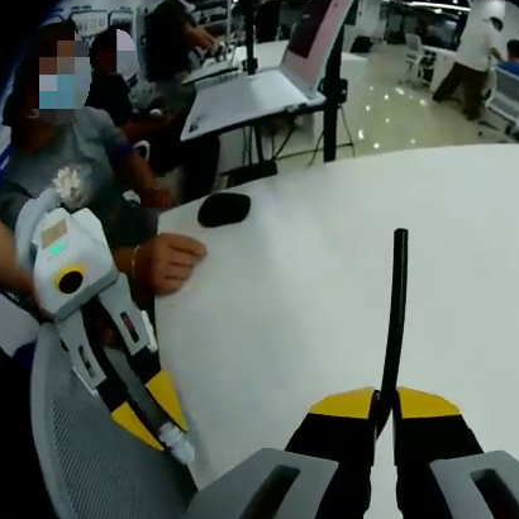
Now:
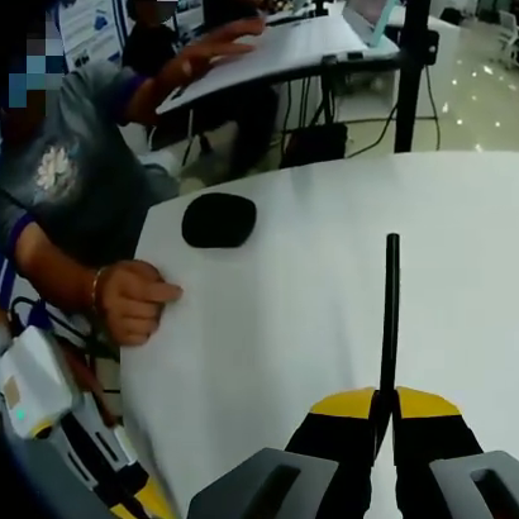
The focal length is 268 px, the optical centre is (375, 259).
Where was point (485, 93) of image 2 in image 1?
[397, 113]
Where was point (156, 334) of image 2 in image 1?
[186, 283]
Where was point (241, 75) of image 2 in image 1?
[237, 118]
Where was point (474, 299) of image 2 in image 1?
[386, 226]
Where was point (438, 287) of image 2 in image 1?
[364, 223]
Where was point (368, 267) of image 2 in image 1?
[323, 219]
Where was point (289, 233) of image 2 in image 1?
[272, 211]
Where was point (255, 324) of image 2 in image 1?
[263, 256]
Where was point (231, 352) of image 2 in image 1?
[250, 274]
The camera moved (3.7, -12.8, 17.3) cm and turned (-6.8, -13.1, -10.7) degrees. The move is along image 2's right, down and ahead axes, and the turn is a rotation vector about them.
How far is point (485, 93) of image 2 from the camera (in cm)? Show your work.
Same point in image 1: (397, 113)
Lens distortion: too large to triangulate
Depth by eye ≈ 218.0 cm
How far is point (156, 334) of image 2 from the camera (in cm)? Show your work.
Same point in image 1: (186, 283)
Lens distortion: too large to triangulate
Depth by eye ≈ 19.6 cm
